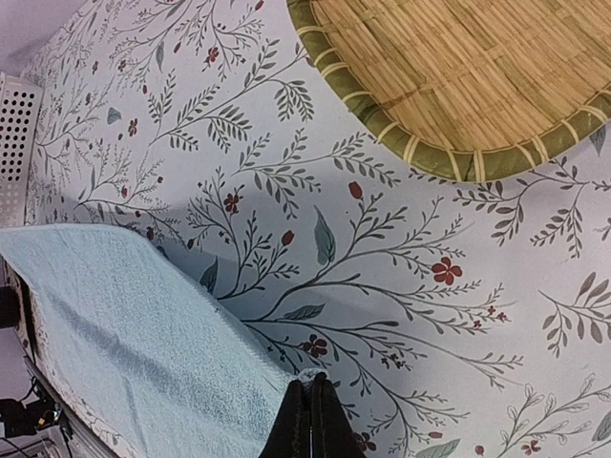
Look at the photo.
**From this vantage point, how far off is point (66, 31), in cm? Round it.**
36

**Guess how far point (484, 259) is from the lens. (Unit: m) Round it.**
0.14

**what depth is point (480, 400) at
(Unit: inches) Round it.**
6

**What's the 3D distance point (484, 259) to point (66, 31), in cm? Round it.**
62

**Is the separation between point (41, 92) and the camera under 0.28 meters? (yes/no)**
No.

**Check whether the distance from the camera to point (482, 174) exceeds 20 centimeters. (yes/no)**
No.

